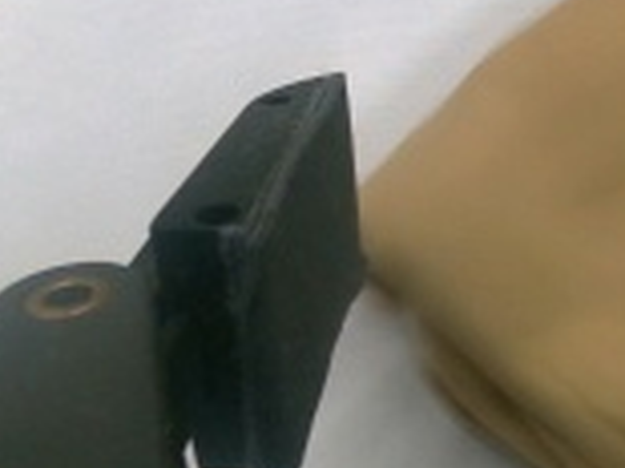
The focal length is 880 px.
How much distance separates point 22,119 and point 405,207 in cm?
7.8

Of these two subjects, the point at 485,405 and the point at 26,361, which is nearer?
the point at 26,361

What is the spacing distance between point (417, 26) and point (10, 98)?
3.31 inches

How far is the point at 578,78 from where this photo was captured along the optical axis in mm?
173

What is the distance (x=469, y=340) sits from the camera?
0.155m

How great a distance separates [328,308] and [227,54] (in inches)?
4.11

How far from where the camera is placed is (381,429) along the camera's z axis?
157 mm

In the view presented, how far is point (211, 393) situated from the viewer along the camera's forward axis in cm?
8.4

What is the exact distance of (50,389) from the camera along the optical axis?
7.0cm

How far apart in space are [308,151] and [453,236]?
7.2 centimetres

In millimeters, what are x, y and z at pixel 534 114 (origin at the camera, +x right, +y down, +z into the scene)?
(44, -24, 170)

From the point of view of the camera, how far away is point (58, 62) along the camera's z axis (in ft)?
0.637

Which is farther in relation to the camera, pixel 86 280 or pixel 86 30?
pixel 86 30

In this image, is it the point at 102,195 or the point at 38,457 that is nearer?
the point at 38,457

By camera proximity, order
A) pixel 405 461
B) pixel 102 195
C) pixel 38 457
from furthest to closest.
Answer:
1. pixel 102 195
2. pixel 405 461
3. pixel 38 457

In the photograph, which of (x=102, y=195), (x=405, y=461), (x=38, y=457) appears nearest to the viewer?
(x=38, y=457)

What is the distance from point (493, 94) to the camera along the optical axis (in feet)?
0.578

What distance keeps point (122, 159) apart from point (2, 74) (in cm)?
3.2

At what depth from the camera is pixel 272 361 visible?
84 mm

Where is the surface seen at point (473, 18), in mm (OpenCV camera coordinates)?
(36, -49, 194)

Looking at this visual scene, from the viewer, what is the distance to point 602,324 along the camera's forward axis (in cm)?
15.2

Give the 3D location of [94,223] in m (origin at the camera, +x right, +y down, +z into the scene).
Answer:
(-0.039, -0.002, 0.177)

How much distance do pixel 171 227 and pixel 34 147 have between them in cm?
11.4
